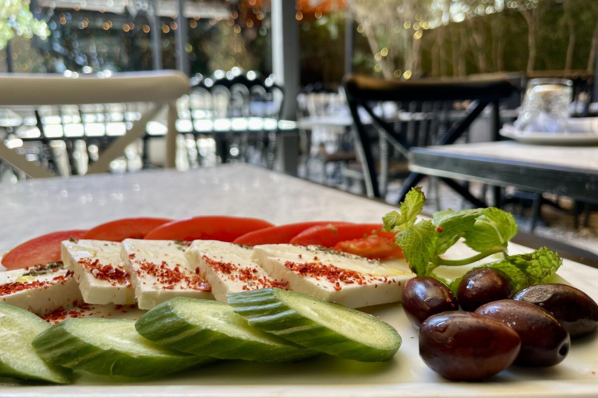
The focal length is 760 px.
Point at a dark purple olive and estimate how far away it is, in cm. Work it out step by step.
Pixel: (467, 346)
Endpoints: (419, 341), (518, 350)
Size in the image = sqrt((518 - 419)^2 + (350 - 341)^2) = 99 px
True size: about 2.8 cm
Distance = focal length * true size / size in the image = 760 * 2.8 / 99 = 21.5 cm
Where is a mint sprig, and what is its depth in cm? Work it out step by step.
Pixel: (473, 236)
Endpoints: (382, 219), (559, 265)
Size in the image = sqrt((559 - 382)^2 + (265 - 219)^2) = 183 px
True size: about 7.0 cm
Distance = focal length * true size / size in the image = 760 * 7.0 / 183 = 29.1 cm
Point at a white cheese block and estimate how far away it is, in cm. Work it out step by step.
Pixel: (333, 274)
Endpoints: (251, 256), (401, 290)
Size in the image = sqrt((401 - 251)^2 + (290 - 256)^2) = 154 px
True size: about 5.6 cm
Distance = focal length * true size / size in the image = 760 * 5.6 / 154 = 27.6 cm
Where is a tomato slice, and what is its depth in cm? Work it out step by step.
Pixel: (208, 228)
Endpoints: (146, 236), (272, 224)
Size in the image = sqrt((272 - 146)^2 + (236 - 224)^2) = 127 px
True size: about 6.1 cm
Distance = focal length * true size / size in the image = 760 * 6.1 / 127 = 36.5 cm
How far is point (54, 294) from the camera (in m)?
0.28
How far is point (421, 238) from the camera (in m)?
0.28
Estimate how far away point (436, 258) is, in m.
0.29
